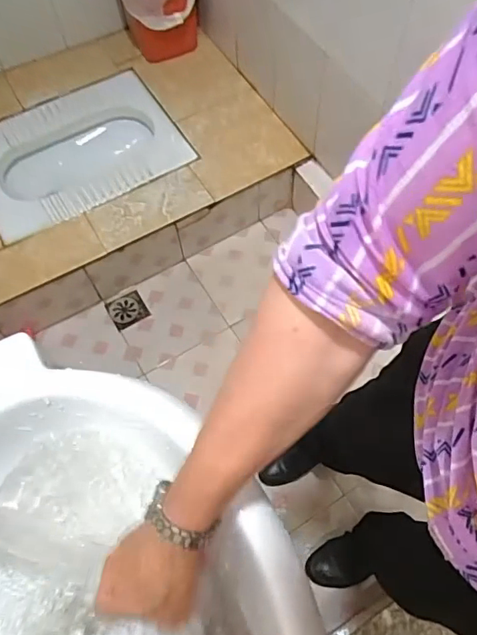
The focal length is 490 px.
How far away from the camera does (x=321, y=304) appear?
0.760 feet

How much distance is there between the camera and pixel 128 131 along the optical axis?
1424 mm

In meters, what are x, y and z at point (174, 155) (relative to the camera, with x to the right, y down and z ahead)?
(-0.191, -0.489, 1.485)

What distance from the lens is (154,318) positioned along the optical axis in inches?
50.49

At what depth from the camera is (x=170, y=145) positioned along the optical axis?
1.444 metres

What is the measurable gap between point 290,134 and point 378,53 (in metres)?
0.313

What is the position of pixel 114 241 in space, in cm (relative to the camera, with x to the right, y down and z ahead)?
(-29.3, -18.0, 117.3)

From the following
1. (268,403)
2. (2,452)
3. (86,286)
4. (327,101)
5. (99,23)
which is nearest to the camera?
(268,403)

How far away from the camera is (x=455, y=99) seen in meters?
0.165

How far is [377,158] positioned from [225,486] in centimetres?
20.3

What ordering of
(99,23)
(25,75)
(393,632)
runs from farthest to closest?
1. (99,23)
2. (25,75)
3. (393,632)

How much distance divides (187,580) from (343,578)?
0.761 m

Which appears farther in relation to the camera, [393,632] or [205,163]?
[205,163]

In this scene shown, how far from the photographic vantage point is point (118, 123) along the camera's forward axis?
140.2 cm

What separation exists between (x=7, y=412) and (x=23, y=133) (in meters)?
1.153

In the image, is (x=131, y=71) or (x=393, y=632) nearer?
(x=393, y=632)

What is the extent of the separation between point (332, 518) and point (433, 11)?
1044mm

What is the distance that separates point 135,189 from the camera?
4.064 feet

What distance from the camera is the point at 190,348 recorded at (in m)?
1.250

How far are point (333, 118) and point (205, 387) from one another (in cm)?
70.8

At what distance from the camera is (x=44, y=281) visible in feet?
3.723

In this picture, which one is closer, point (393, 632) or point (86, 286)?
point (393, 632)

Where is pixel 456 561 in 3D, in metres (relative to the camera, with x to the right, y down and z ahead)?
(0.144, 0.161, 0.314)
